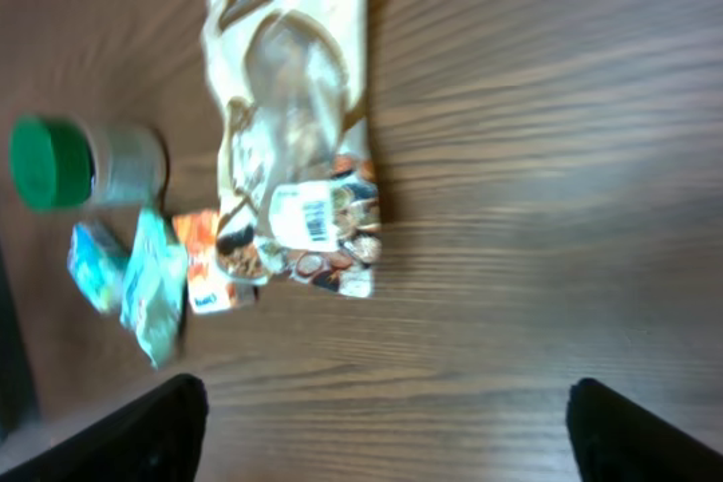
<question>How much more must the gripper move forward for its fingers to be level with the packet at [216, 295] (m)? Reply in plain English.</question>
<answer>To be level with the packet at [216, 295], the gripper must still advance 0.192m.</answer>
<question>State the up/down offset of the snack pouch at [284, 47] from the gripper's pointing line in the gripper's frame. Give it in m. Reply in plain English.</question>
<answer>Looking through the wrist camera, the vertical separation between the gripper's forward line and the snack pouch at [284, 47] is 0.068m up.</answer>
<question>Along the approach direction, how far is the snack pouch at [284, 47] past the fingertips (m)? Reply in plain English.</question>
<answer>The remaining forward travel before the fingers are even with the snack pouch at [284, 47] is 0.182m.</answer>
<question>Relative to the gripper, how far over to the left or right is the packet at [216, 295] (m)? Reply in plain English.</question>
<answer>Centering the tool tip on the packet at [216, 295] calls for a sideways translation of 0.125m left.</answer>
